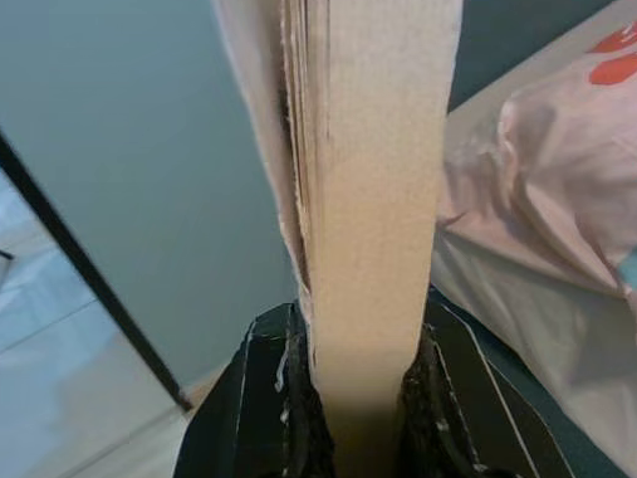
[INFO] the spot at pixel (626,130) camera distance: 49.1 centimetres.
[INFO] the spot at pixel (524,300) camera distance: 62.4 centimetres.
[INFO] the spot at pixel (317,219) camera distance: 6.0 centimetres.
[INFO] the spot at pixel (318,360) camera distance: 6.5 centimetres.
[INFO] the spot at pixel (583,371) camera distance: 57.6 centimetres.
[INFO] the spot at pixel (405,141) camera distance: 5.9 centimetres.
